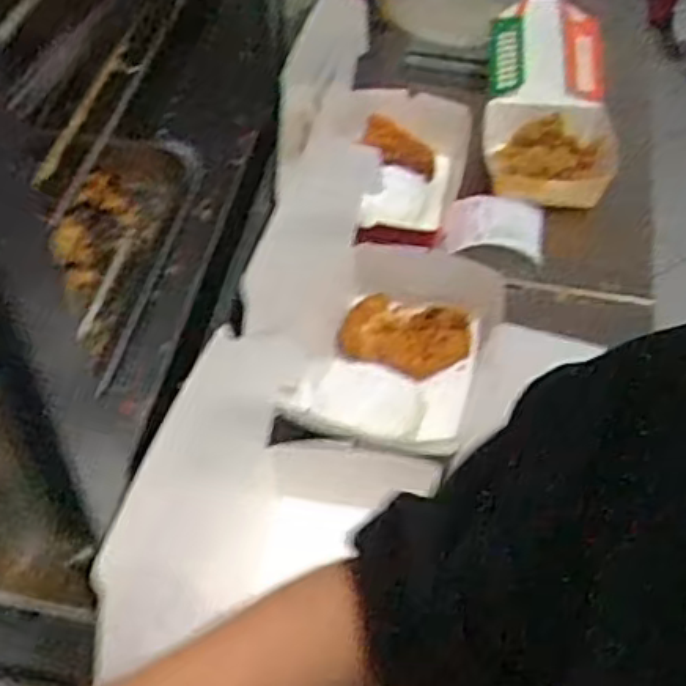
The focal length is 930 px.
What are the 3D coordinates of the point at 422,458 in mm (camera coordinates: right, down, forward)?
(53, 78, 624)

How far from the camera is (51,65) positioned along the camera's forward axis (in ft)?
1.90

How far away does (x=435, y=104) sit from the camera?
0.92m

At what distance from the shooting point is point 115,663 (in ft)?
2.05

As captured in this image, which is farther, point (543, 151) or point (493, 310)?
point (543, 151)

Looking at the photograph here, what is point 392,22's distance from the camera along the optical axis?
955 mm

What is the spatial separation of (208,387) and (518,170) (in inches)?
16.07

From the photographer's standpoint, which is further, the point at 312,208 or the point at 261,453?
the point at 312,208

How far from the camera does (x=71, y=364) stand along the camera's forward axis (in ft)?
1.94

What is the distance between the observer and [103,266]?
0.66m

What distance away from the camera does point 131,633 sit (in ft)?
2.06

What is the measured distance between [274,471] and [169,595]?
11.3 cm

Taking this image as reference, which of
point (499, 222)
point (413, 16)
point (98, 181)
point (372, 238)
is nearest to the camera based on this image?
point (98, 181)

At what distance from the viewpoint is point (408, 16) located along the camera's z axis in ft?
3.21

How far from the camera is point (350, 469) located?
63.6 centimetres

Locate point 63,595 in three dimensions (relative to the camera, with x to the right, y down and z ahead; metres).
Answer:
(-0.148, 0.134, 0.486)

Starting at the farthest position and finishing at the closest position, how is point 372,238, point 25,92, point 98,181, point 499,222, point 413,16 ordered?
point 413,16
point 499,222
point 372,238
point 98,181
point 25,92

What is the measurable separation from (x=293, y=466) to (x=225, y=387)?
0.236 ft

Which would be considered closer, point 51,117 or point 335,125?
point 51,117

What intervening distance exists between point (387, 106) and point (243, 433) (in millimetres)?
395

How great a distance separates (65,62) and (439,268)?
0.33 m

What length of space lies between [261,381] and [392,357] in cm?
12.7

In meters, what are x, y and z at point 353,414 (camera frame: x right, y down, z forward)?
(0.007, 0.050, 0.645)
